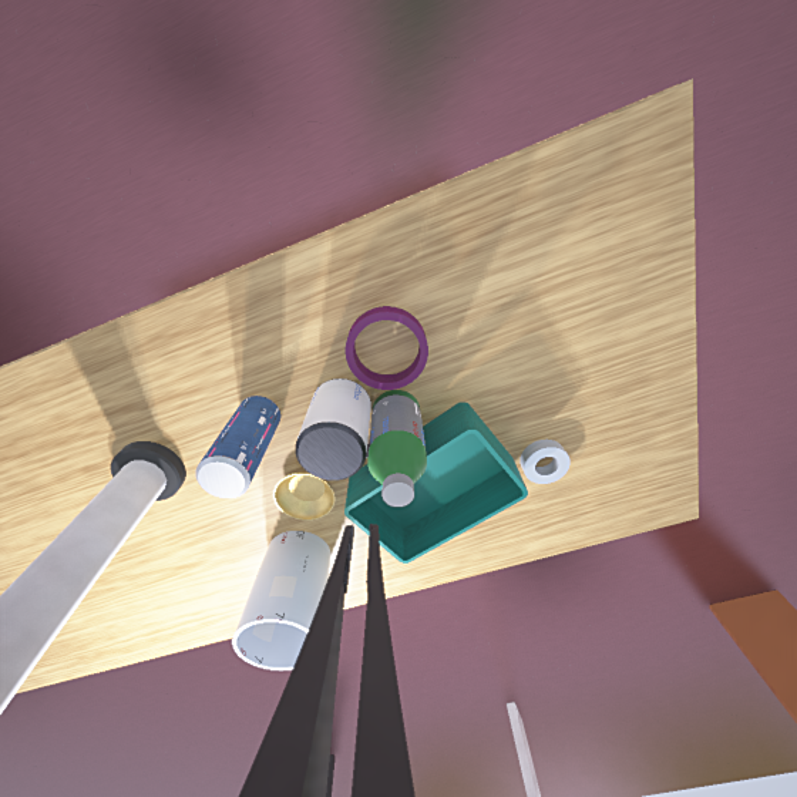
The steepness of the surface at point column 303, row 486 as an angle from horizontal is 0°.
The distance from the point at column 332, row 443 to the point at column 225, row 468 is 10.5 centimeters.
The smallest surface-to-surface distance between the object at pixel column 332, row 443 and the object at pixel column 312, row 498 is 6.5 centimeters.
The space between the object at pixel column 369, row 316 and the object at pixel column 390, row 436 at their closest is 1.2 centimeters.
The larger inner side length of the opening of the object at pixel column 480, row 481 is 19.3 centimeters.
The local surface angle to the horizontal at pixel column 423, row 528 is 90°.
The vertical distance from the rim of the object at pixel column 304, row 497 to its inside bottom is 2.0 centimeters.
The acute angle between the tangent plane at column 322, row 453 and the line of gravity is 90°.
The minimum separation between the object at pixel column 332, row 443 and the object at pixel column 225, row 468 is 4.2 centimeters.
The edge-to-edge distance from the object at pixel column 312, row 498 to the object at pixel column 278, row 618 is 5.0 centimeters.
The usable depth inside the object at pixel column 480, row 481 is 6.1 centimeters.
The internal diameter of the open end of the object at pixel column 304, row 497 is 8.0 centimeters.
